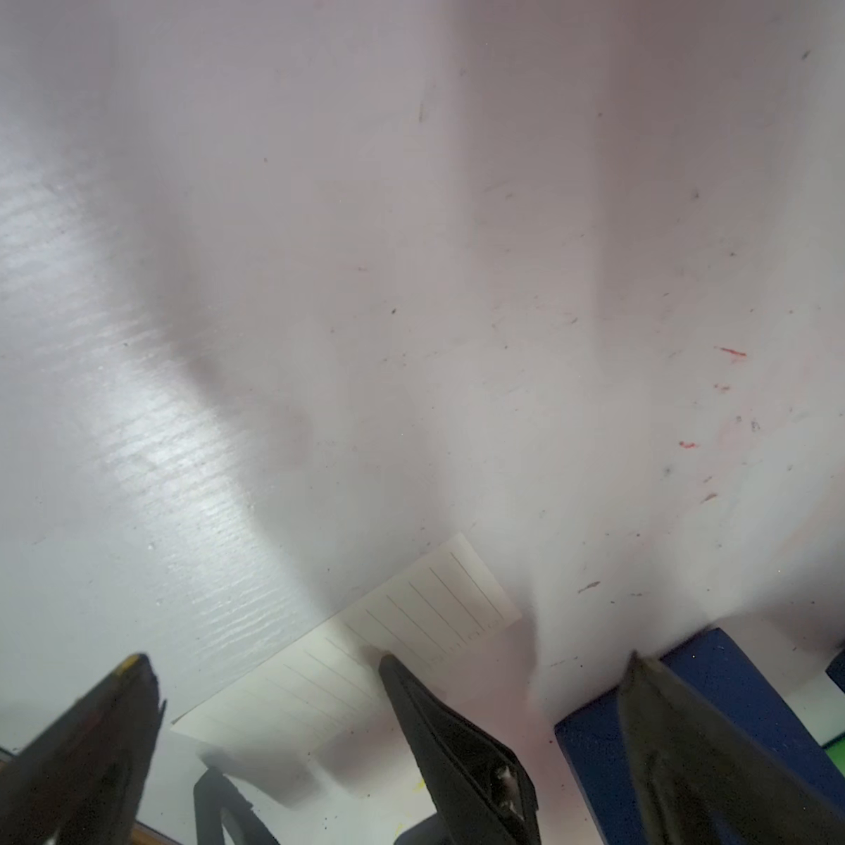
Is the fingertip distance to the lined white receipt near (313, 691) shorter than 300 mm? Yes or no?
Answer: yes
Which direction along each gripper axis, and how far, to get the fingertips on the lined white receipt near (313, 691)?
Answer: left by 30 mm / down by 103 mm / forward by 69 mm
